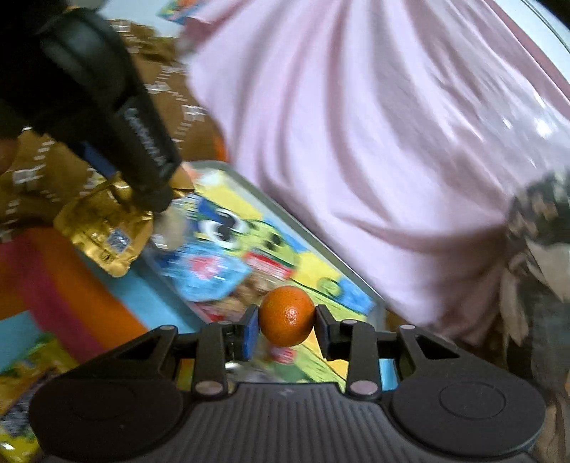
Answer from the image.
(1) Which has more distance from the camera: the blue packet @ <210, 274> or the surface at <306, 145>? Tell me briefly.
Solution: That's the surface at <306, 145>.
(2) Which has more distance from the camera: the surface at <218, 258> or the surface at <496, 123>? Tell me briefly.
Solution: The surface at <496, 123> is the more distant one.
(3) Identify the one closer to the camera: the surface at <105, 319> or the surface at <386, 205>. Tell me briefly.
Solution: The surface at <105, 319> is nearer.
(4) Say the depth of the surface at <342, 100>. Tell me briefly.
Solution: 0.419 m or so.
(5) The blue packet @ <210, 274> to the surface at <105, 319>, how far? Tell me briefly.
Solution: About 0.105 m, straight-line.
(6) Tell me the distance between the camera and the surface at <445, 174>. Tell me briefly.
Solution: Close to 0.426 m.
